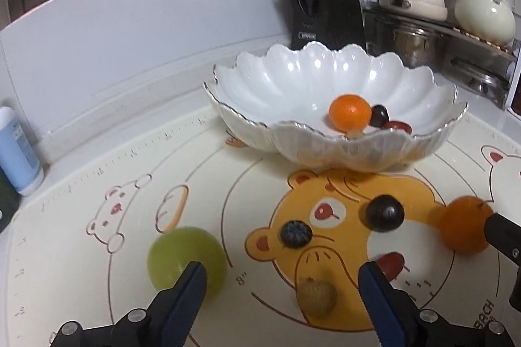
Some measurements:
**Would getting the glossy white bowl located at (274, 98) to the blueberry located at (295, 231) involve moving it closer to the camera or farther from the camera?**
Closer

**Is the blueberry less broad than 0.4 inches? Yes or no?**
No

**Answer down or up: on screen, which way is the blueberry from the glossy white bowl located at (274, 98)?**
Down

